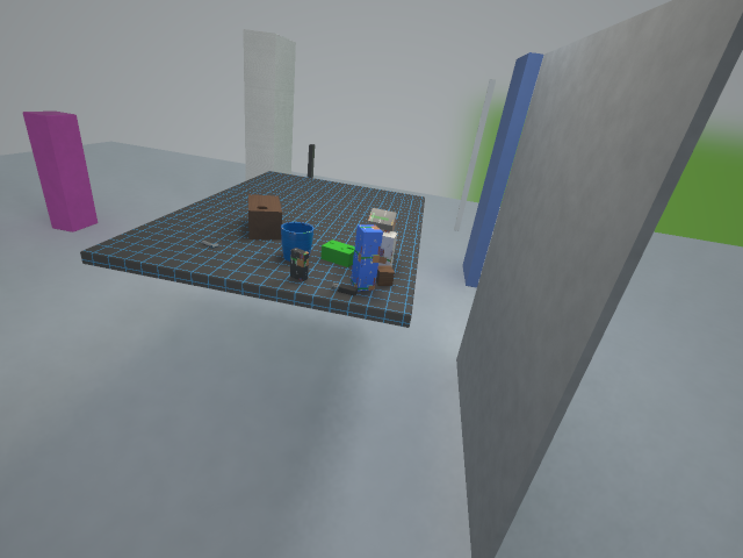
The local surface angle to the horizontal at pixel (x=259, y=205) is 2°.
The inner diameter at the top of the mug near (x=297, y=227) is 6.8 centimeters.
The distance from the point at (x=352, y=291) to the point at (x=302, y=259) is 12.1 centimeters.
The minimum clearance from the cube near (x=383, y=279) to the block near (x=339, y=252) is 7.5 centimeters.
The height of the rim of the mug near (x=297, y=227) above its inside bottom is 6.7 centimeters.
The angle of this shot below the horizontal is 26°.
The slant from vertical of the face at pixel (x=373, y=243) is 0°.
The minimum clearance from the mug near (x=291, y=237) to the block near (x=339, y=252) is 2.3 centimeters.
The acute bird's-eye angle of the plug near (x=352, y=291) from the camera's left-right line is 16°.
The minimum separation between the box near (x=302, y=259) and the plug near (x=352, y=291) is 6.2 centimeters.
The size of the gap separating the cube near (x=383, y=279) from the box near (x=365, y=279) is 1.5 centimeters.
